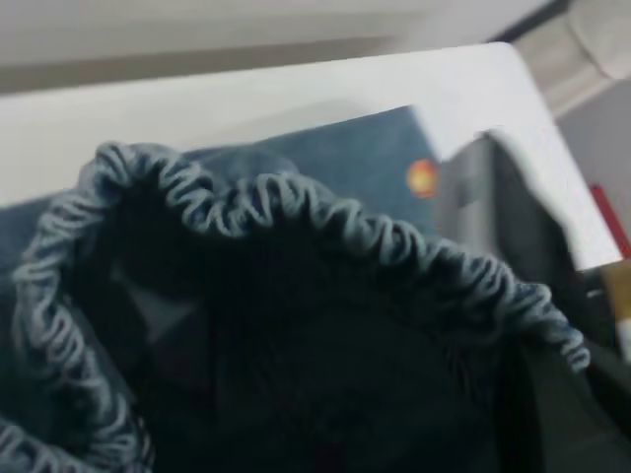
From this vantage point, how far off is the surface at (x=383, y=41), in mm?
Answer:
Roughly 742 millimeters from the viewpoint.
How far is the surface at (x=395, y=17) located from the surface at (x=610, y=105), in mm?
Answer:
About 880 millimeters.
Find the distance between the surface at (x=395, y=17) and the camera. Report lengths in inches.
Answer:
About 27.3 inches.
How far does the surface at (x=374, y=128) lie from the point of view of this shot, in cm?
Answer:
Roughly 47.2 centimeters from the viewpoint.
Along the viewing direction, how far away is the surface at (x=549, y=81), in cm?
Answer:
110.3 centimeters.
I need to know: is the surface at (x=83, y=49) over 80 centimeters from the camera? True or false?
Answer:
false
